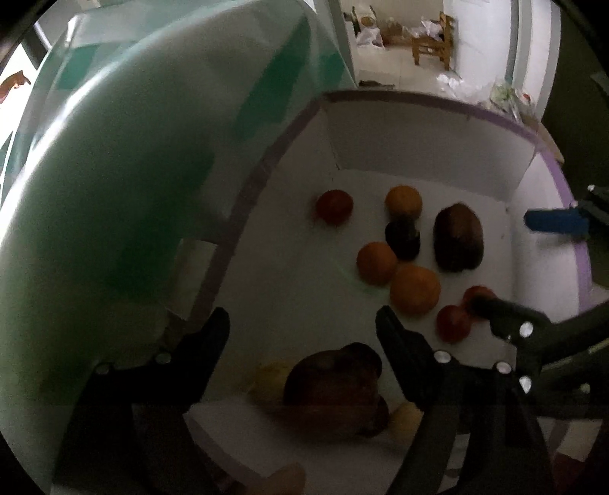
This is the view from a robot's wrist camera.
<question>Which of the spot at pixel x=319, y=336 and the spot at pixel x=494, y=333 is the camera farther from?</question>
<answer>spot at pixel x=319, y=336</answer>
<question>From this vantage point, how far off is the spot at pixel x=471, y=114? Use inches. Roughly is fine.</question>
<answer>6</answer>
<question>I'd like the distance from the camera to the spot at pixel x=244, y=316. Use inches. Roughly is fine.</question>
<answer>7</answer>
<question>Report the depth value at the spot at pixel x=278, y=291. Use inches. Roughly is fine.</question>
<answer>9</answer>
<question>How far is the spot at pixel x=375, y=211 away from the spot at pixel x=319, y=336? Use inches. Roughly is fine.</question>
<answer>6</answer>
<question>The spot at pixel x=244, y=316 and the spot at pixel x=278, y=291: distance? Use inches. Roughly is fine.</question>
<answer>2</answer>
<question>how far away is the spot at pixel x=380, y=272 from the camera in this shot
Use inches. Roughly is fine.</question>
<answer>8</answer>
<question>How far off is the spot at pixel x=375, y=211 from whoever took this picture? Use inches. Roughly is fine.</question>
<answer>10</answer>
